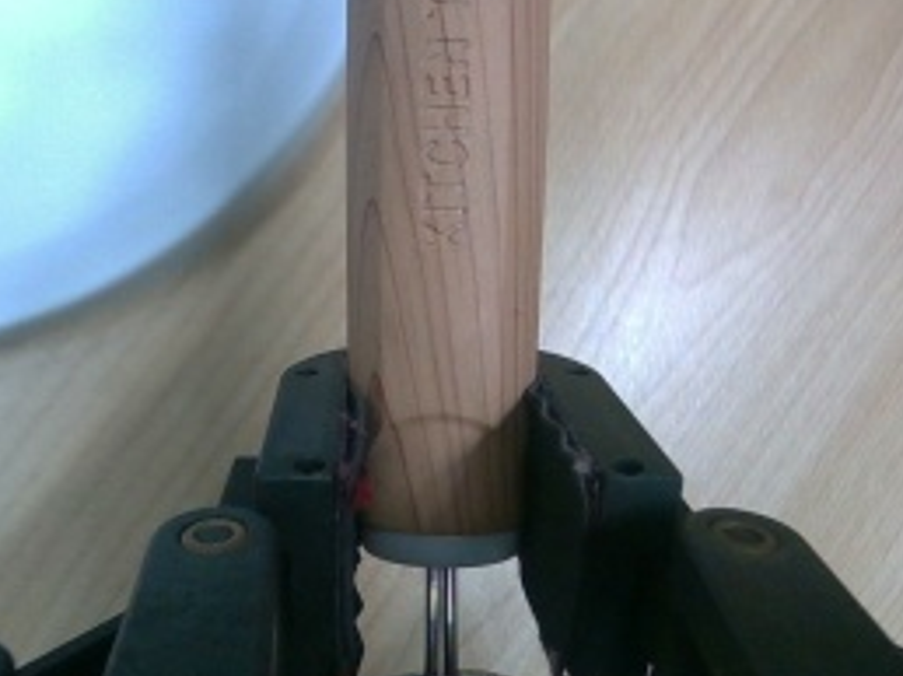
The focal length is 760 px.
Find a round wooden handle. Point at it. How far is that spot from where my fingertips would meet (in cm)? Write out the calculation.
Where the fingertips would meet: pixel (428, 443), depth ≈ 11.4 cm
Round wooden handle: pixel (449, 197), depth ≈ 8.7 cm
Ahead = object depth − fingertip depth = 8.7 − 11.4 = -2.7 cm
Right of the fingertips ≈ 0.0 cm
Down from the fingertips ≈ -3.0 cm
Distance = √(ahead² + right² + down²) = √((-2.7)² + 0.0² + (-3.0)²) = 4.0 cm
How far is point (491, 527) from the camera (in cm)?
9.3
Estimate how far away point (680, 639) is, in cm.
7.1
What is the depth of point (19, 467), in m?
0.148
